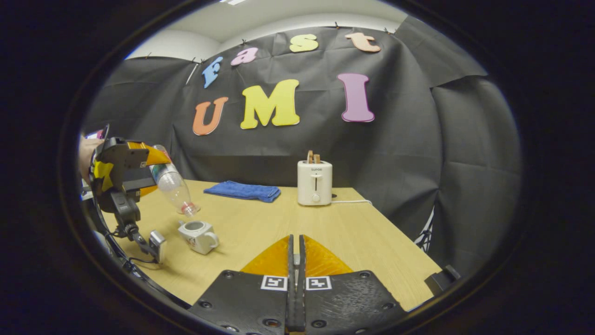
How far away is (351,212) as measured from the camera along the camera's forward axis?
0.450 m

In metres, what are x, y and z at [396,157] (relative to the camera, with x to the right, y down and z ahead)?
(0.467, -0.076, 0.596)

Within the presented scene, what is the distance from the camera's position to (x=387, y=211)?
63.2 centimetres

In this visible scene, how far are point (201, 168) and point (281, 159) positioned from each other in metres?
0.608

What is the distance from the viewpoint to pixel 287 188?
76.7 cm

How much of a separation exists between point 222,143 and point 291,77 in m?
0.611

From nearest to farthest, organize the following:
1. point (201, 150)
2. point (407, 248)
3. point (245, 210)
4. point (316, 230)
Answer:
point (407, 248)
point (316, 230)
point (245, 210)
point (201, 150)

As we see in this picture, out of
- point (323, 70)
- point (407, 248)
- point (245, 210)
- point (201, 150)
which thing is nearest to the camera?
point (407, 248)

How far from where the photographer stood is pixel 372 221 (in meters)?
0.372

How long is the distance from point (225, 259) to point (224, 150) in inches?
30.27

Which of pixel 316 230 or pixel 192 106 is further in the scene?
pixel 192 106

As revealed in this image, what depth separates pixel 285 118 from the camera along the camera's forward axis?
73.5cm

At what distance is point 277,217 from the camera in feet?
1.425

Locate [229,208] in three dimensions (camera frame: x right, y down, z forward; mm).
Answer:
(-247, 150, 474)

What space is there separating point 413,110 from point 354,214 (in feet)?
2.073

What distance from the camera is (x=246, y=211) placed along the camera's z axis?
0.462 meters

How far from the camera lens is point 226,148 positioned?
817 mm

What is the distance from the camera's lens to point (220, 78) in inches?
32.14

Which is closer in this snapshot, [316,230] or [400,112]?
[316,230]

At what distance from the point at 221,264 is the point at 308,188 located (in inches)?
15.50

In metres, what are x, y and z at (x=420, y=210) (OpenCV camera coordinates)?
(0.614, 0.220, 0.533)

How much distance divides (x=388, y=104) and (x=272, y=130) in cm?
62.9

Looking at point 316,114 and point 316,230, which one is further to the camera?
point 316,114
